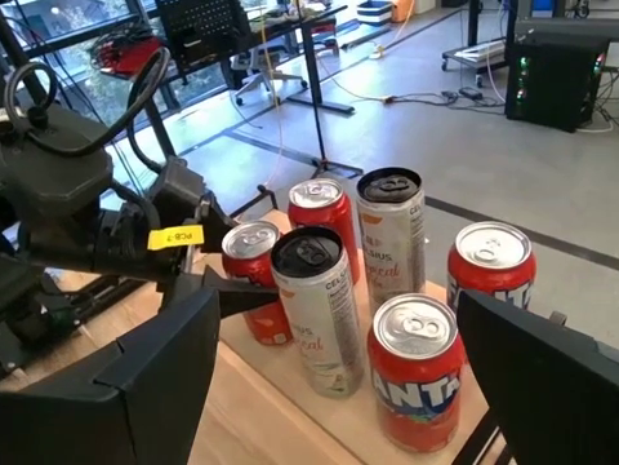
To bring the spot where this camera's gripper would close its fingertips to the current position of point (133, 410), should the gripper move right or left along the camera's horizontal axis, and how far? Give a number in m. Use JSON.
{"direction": "left", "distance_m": 0.037}

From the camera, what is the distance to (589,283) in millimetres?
1657

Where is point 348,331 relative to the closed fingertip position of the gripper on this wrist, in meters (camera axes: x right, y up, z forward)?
(0.020, -0.059, 0.221)

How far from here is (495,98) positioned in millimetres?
3112

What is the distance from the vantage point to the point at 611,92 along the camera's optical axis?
113.38 inches

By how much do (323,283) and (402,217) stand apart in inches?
3.72

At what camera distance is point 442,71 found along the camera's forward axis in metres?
3.73

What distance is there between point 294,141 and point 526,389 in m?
3.14

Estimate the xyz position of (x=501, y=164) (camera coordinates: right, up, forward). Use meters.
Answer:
(1.123, 0.398, 2.436)

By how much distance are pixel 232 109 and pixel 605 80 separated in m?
2.91

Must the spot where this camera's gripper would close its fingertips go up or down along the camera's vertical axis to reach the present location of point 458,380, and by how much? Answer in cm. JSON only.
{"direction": "down", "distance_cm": 8.0}

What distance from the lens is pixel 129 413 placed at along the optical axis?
0.06 metres

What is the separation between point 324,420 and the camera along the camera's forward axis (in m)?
0.36

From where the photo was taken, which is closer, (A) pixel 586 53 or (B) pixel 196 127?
(A) pixel 586 53

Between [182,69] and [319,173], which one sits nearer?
[182,69]

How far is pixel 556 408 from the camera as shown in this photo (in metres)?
0.07

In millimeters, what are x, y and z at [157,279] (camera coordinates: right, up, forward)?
(-130, -40, 358)

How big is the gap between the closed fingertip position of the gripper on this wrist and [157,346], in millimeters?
53

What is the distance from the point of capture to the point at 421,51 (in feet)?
14.03

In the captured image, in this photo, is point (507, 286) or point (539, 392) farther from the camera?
point (507, 286)

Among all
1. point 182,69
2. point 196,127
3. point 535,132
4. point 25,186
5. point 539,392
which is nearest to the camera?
point 539,392

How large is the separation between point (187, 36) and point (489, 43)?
2.57m

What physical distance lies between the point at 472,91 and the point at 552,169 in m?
1.23

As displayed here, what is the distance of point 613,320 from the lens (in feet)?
4.96

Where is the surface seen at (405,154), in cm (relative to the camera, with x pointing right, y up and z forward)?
(62.7, 51.0, 272.5)

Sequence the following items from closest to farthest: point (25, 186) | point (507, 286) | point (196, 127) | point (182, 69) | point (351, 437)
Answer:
point (25, 186) < point (507, 286) < point (351, 437) < point (182, 69) < point (196, 127)

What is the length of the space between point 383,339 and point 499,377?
0.19m
